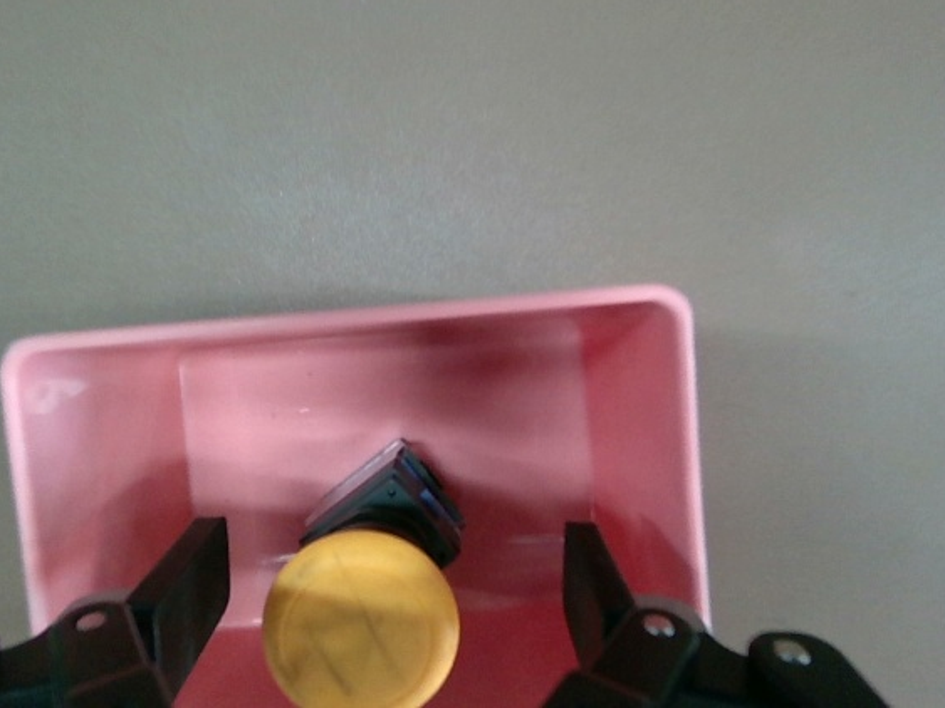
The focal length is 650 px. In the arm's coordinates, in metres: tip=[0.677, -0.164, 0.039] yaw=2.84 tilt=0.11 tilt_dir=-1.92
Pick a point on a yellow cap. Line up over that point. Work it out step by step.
Yellow cap: at (360, 611)
Where the gripper would land: (401, 544)
Offset right in the picture ≈ -0.006 m
Offset up in the picture ≈ 0.001 m
Picture right, in the arm's axes = (cos(yaw), sin(yaw)) = (cos(2.84), sin(2.84)) = (-0.955, 0.297)
Picture up, in the arm's axes = (-sin(yaw), cos(yaw)) = (-0.297, -0.955)
Move = offset right * picture right + offset up * picture up = -0.006 * (-0.955, 0.297) + 0.001 * (-0.297, -0.955) = (0.005, -0.003) m
Target = tip + move = (0.677, -0.164) + (0.005, -0.003) = (0.682, -0.167) m
Distance to move = sqrt(0.005^2 + (-0.003)^2) = 0.006 m
Lined up already (within 0.02 m)? 0.006 < 0.02, so yes
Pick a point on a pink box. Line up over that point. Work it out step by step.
Pink box: at (549, 406)
Where the gripper would land: (401, 544)
Offset right in the picture ≈ 0.045 m
Offset up in the picture ≈ 0.028 m
Picture right, in the arm's axes = (cos(yaw), sin(yaw)) = (cos(2.84), sin(2.84)) = (-0.955, 0.297)
Picture up, in the arm's axes = (-sin(yaw), cos(yaw)) = (-0.297, -0.955)
Move = offset right * picture right + offset up * picture up = 0.045 * (-0.955, 0.297) + 0.028 * (-0.297, -0.955) = (-0.051, -0.013) m
Target = tip + move = (0.677, -0.164) + (-0.051, -0.013) = (0.626, -0.177) m
Distance to move = sqrt((-0.051)^2 + (-0.013)^2) = 0.053 m
Lined up already (within 0.02 m)? 0.053 >= 0.02, so no
